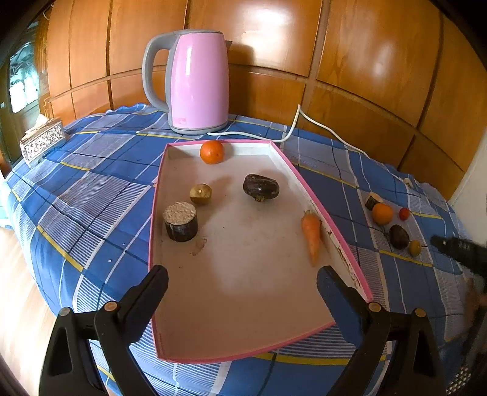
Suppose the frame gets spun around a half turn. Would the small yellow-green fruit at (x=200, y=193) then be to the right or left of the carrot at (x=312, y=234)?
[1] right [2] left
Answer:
1
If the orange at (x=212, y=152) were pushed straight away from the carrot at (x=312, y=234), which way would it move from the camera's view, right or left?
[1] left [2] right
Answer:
1
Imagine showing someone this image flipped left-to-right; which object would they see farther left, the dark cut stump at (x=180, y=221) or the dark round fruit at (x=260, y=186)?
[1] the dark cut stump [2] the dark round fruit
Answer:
2
